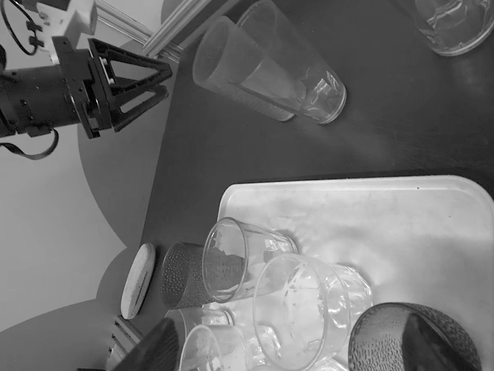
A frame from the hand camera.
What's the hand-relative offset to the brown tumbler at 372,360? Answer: right by 6.4 cm, then down by 10.7 cm, then forward by 5.4 cm
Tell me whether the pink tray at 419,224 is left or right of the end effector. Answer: right
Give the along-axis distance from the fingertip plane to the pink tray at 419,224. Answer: 14.3 cm
